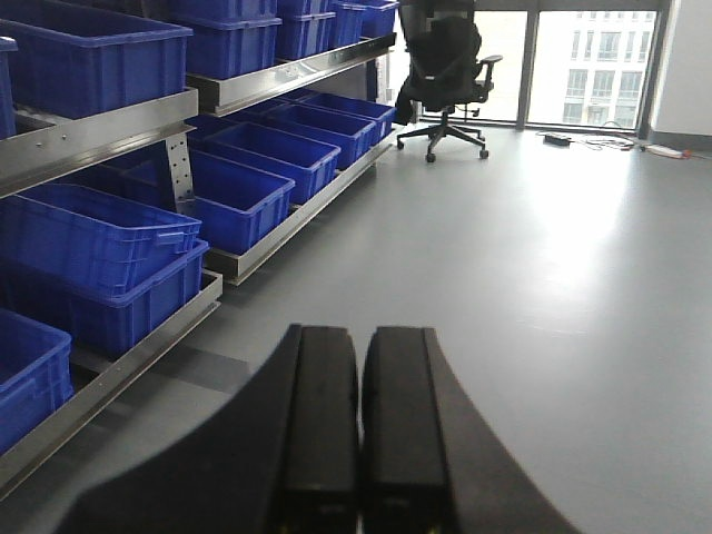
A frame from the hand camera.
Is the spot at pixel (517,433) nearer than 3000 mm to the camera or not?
yep
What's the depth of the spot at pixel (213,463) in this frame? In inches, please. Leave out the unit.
2.9
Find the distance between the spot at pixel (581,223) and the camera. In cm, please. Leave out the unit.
259.4
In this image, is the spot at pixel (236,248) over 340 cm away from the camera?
nope
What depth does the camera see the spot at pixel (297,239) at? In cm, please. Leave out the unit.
239.3
